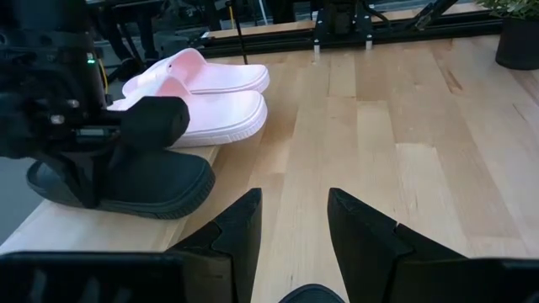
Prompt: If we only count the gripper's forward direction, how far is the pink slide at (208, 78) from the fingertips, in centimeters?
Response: 36.8

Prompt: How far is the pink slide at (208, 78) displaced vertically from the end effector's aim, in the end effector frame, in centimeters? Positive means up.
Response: 2.0

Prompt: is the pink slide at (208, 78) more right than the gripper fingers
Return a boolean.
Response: False

